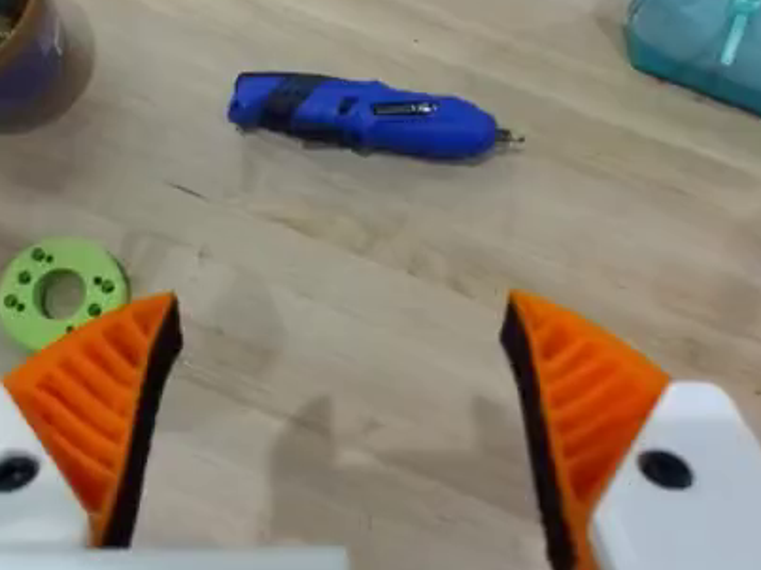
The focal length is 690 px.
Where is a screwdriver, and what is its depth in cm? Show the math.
Pixel: (361, 116)
Endpoints: (234, 99), (513, 134)
Apparent size = sqrt((513 - 234)^2 + (134 - 99)^2) = 281 px
True size ≈ 22.8 cm
Distance from the camera = focal length * true size / apparent size = 690 * 22.8 / 281 = 56.0 cm
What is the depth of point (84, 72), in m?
0.570
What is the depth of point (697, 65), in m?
0.561
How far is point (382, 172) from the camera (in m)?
0.560
